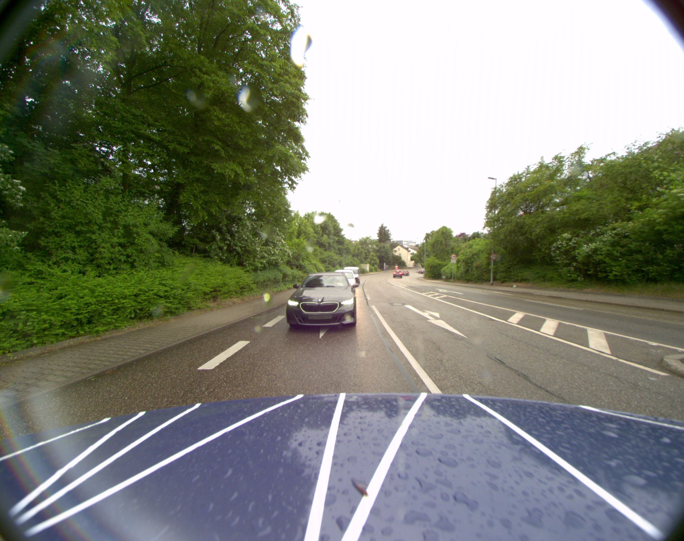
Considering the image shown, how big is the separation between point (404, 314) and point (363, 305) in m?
2.67

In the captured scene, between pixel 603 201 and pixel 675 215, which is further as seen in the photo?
pixel 603 201

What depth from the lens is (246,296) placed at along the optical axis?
1124cm

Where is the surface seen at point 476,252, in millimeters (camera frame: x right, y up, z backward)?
(14852, 2294, -26717)

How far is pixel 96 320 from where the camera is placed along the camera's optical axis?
209 inches

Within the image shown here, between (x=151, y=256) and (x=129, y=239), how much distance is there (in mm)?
652

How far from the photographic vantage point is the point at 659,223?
10002 millimetres

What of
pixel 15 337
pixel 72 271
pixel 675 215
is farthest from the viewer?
pixel 675 215

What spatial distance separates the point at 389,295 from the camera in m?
14.8

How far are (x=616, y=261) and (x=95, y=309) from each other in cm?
2099

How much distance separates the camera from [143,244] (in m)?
6.56

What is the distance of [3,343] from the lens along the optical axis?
4034 millimetres

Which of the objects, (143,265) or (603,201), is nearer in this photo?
(143,265)

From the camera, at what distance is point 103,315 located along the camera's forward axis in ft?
17.6

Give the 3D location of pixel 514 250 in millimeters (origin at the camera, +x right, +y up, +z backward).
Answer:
(14794, 1951, -20762)

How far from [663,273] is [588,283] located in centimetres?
353

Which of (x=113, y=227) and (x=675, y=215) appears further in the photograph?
(x=675, y=215)

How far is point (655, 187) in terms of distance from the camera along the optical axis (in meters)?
11.2

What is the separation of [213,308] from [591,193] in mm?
24251

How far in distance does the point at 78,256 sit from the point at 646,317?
17400mm

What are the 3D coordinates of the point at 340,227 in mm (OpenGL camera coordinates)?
(-866, 11919, -62926)

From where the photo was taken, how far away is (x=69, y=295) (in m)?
5.00

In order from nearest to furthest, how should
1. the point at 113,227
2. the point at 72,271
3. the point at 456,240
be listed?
the point at 72,271
the point at 113,227
the point at 456,240
